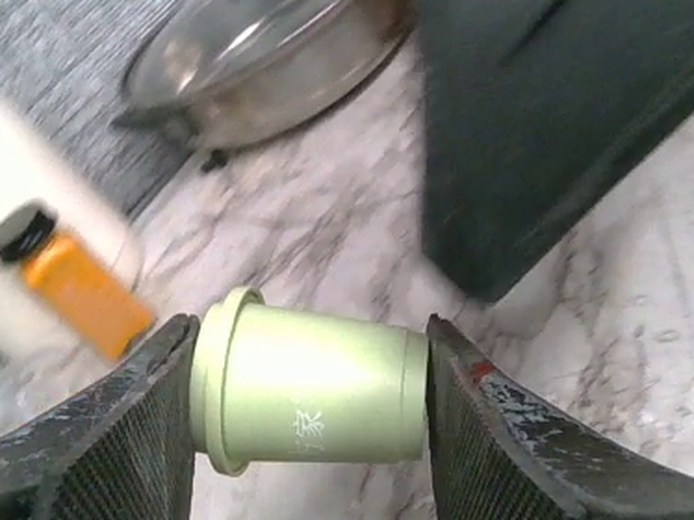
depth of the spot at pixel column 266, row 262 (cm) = 46.2
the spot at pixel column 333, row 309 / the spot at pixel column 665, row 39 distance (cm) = 31.2
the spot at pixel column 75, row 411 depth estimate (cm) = 9.4
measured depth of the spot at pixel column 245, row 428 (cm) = 12.9
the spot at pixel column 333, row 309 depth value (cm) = 39.7
